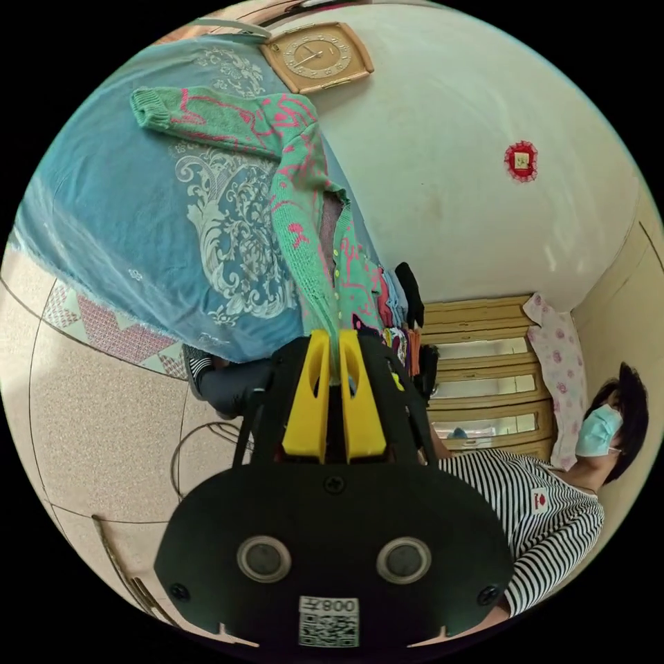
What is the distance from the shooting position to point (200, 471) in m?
0.65

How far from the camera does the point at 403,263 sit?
1350mm

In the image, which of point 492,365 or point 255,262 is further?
point 492,365

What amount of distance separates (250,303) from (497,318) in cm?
237.5

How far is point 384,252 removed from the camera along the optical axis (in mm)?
1500

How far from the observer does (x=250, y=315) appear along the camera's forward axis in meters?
0.34

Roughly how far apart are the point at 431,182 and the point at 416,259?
0.72 metres

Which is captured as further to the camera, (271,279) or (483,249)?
(483,249)

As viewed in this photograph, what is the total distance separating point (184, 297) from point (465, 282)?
220.5 cm

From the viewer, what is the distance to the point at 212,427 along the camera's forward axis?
29.72 inches

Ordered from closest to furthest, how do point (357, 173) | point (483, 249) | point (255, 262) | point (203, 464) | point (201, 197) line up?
1. point (201, 197)
2. point (255, 262)
3. point (203, 464)
4. point (357, 173)
5. point (483, 249)

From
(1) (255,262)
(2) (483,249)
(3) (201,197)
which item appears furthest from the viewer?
(2) (483,249)

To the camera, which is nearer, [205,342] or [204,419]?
[205,342]

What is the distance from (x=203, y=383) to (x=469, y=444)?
216.4 cm

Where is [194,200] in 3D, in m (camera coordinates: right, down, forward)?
(-0.215, -0.211, 0.205)

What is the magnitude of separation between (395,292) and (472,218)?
2.699ft

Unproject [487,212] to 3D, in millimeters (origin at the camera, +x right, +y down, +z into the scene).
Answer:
(1083, -876, 929)

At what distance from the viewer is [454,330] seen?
185.2cm

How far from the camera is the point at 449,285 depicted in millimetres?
1761

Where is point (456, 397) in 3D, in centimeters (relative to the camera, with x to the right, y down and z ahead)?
(124.6, 60.4, 168.1)

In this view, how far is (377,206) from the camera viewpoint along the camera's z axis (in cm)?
110.3

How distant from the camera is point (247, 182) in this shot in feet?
0.99

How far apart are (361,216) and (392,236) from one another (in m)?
0.33
